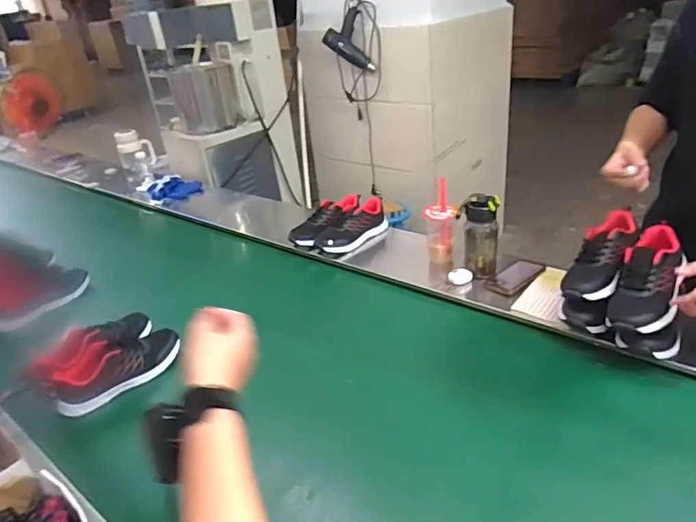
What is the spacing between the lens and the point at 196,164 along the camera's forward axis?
7.013 ft

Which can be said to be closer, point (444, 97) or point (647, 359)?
point (647, 359)

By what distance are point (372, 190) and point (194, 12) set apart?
3.465 ft

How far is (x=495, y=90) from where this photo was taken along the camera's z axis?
236.7 cm

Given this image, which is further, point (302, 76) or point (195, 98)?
point (302, 76)

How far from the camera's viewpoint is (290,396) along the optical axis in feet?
3.046

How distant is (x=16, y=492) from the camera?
72.6cm

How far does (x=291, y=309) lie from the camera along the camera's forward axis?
1511mm

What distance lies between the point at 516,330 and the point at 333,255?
1.833 feet

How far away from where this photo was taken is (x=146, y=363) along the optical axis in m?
1.029

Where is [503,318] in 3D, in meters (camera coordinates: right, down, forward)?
(0.333, 0.124, 1.075)

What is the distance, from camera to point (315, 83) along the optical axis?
7.757 ft

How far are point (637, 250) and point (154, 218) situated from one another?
190.8 cm

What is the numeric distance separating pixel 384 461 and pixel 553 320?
1.464 ft

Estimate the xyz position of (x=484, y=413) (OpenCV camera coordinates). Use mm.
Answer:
(236, 263, 870)

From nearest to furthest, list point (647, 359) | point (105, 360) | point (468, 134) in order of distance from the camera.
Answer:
point (647, 359)
point (105, 360)
point (468, 134)

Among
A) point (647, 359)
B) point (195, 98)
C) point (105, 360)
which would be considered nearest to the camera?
point (647, 359)

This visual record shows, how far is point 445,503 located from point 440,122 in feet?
5.348

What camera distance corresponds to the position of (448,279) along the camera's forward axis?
1210 mm

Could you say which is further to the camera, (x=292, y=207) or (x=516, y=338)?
(x=292, y=207)

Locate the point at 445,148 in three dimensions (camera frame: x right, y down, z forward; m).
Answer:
(0.415, -0.480, 2.143)

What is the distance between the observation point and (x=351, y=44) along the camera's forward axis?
211.2 centimetres

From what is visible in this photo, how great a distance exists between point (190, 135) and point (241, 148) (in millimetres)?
217
